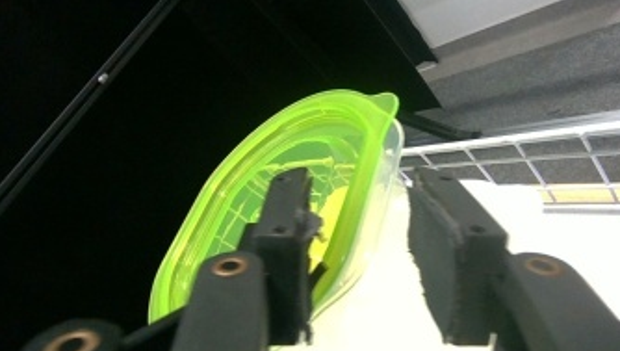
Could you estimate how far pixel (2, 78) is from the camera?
approximately 914 mm

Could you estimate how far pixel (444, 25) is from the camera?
approximately 1673 mm

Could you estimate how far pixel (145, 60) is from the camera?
approximately 1080 mm

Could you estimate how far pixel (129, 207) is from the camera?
approximately 1053 mm

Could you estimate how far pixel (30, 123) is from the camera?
approximately 944 mm

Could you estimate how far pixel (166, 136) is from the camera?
approximately 1111 mm

